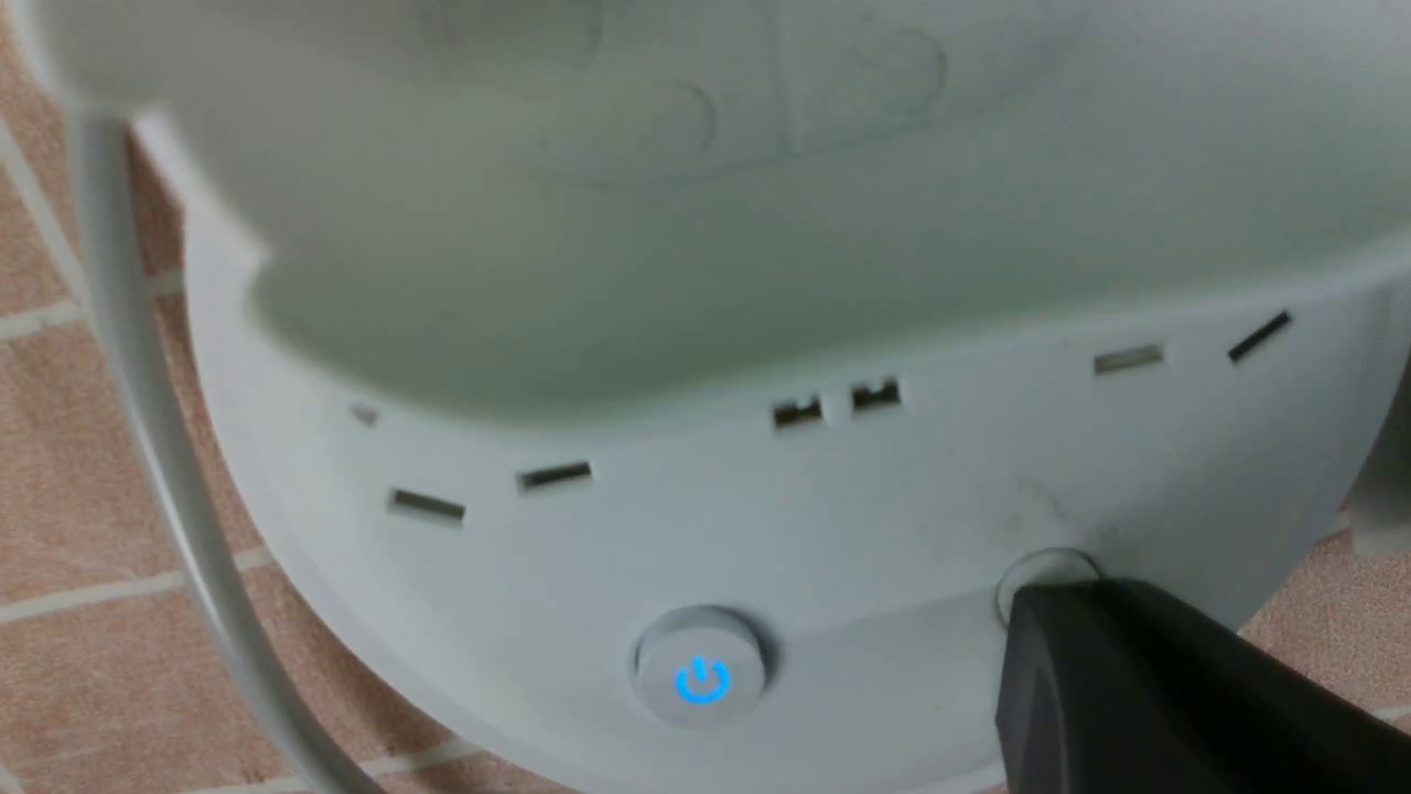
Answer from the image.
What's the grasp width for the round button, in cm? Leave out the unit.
1.5
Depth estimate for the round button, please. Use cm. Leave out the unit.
11.7
